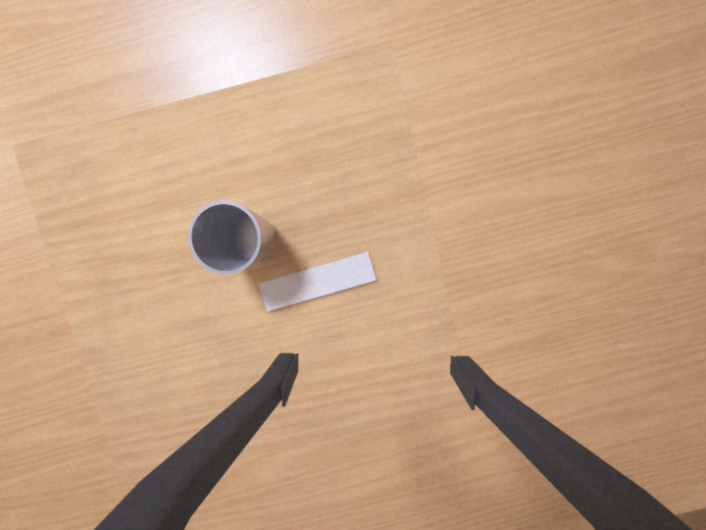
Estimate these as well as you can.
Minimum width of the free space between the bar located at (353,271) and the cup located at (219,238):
0.9 in
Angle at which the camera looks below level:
85 deg
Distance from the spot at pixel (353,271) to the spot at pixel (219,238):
5.3 in
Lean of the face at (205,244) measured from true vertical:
5 deg
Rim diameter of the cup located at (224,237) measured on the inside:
2.2 in
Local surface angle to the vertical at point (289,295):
90 deg
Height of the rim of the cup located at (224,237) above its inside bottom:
2.5 in
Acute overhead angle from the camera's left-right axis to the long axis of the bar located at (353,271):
16 deg
